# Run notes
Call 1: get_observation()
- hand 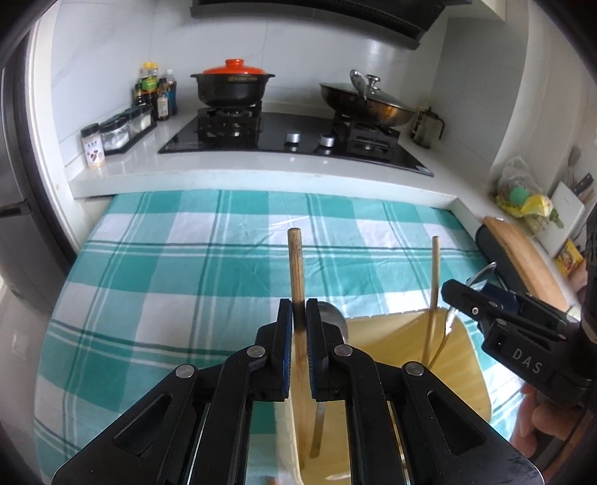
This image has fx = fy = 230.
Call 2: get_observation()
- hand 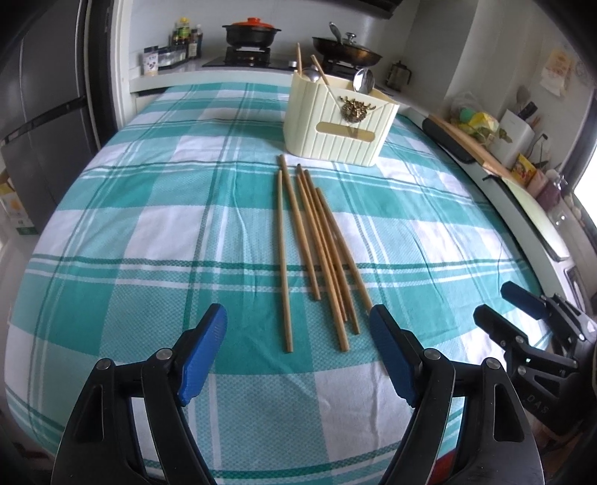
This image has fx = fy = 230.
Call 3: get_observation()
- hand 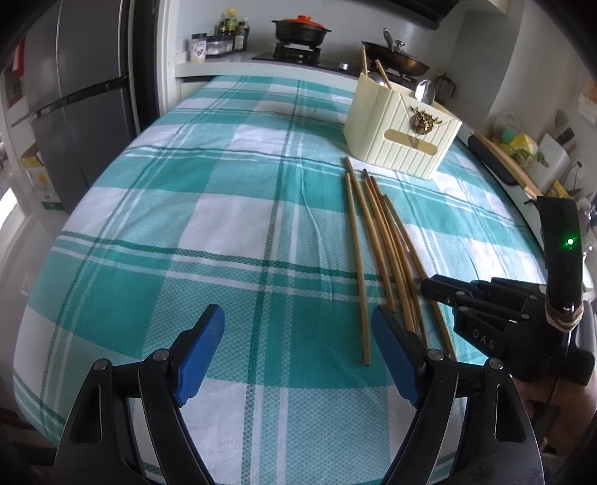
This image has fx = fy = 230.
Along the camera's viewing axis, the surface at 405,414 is 12.4 cm out.
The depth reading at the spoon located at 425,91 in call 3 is 30.2 cm.
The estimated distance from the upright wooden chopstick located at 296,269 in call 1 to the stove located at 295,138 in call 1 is 48.3 cm.
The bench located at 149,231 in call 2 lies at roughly 20.6 cm from the camera.
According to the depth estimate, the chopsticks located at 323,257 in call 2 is 22.0 cm from the camera.
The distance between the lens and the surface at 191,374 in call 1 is 6.4 cm.
